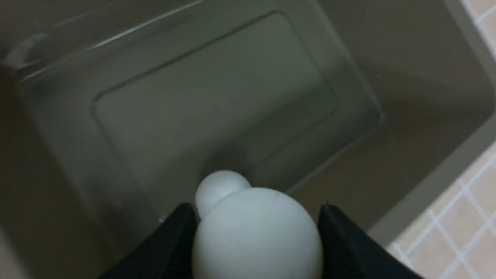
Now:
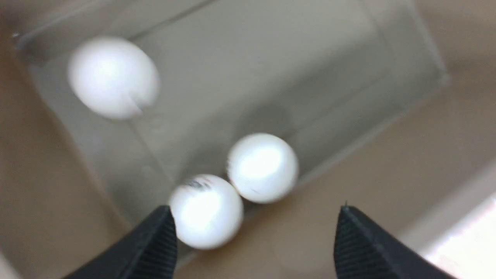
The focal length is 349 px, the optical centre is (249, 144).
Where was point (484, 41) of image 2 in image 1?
[407, 87]
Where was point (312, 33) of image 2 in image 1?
[271, 81]
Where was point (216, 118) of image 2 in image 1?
[191, 152]
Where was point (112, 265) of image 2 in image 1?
on the gripper
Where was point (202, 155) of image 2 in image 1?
[179, 185]
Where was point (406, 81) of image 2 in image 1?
[350, 119]
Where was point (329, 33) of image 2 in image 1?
[285, 80]
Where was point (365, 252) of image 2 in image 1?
on the gripper
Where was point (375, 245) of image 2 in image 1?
on the gripper
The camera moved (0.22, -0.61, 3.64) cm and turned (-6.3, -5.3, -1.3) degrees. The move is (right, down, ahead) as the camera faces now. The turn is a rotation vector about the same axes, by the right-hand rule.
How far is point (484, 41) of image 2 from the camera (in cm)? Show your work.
Match in image 1: (407, 87)
Lens distortion: small
Corrected for the turn = (407, 87) rotated by (6.3, 5.3, 1.3) degrees = (454, 47)
Parallax in x = 454 - 484 = -30 px
Pixels from centre = 454 - 249 = 205 px
Depth = (focal length × move right - pixels from centre × move ahead) / parallax = (349 × 0.22 - 205 × 3.64) / (-30) = (76.78 - 746.2) / (-30) = -669.42 / (-30) = 22.3 cm
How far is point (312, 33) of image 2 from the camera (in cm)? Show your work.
Match in image 1: (271, 81)
Lens distortion: small
Corrected for the turn = (271, 81) rotated by (6.3, 5.3, 1.3) degrees = (307, 40)
Parallax in y = 40 - 33 = 7 px, too small to triangulate
Estimated depth ≈ 24.1 cm
